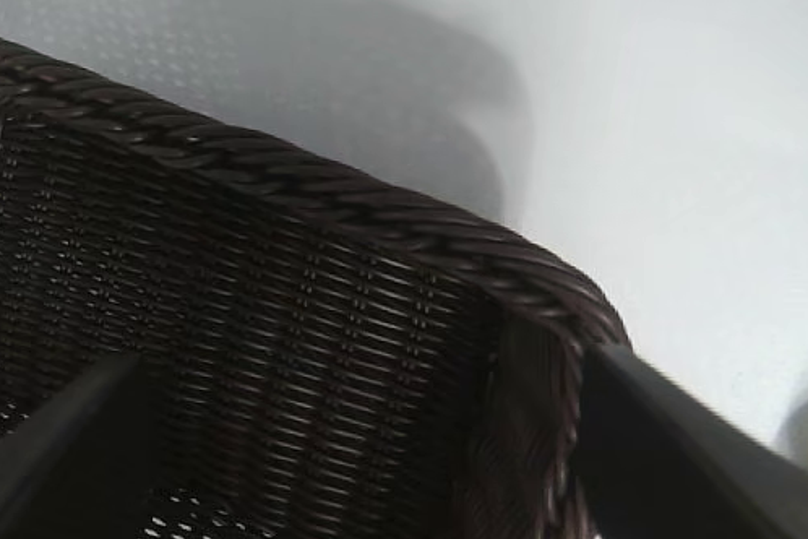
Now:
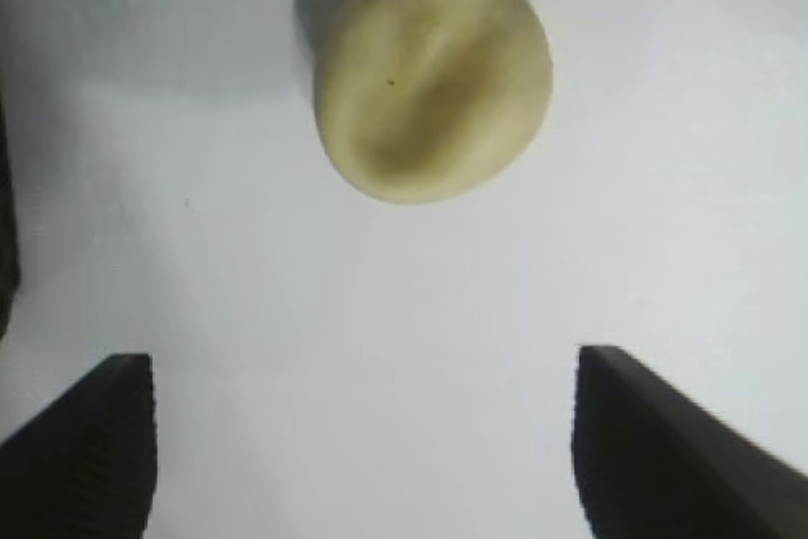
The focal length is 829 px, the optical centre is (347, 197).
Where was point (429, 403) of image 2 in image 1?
out of view
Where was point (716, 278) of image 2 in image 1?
out of view
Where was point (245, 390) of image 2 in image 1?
out of view
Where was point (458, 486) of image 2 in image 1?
out of view
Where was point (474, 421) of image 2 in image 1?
out of view
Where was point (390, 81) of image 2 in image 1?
out of view
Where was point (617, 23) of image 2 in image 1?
out of view
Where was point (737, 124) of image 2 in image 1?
out of view
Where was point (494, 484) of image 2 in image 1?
out of view
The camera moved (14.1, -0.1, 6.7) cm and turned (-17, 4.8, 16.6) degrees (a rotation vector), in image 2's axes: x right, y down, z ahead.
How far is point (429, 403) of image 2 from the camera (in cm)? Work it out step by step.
Match in image 1: out of view, so can't triangulate
Estimated depth ~ 26.5 cm
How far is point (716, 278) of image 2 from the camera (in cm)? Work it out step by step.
Match in image 1: out of view, so can't triangulate
Estimated depth ~ 24.0 cm
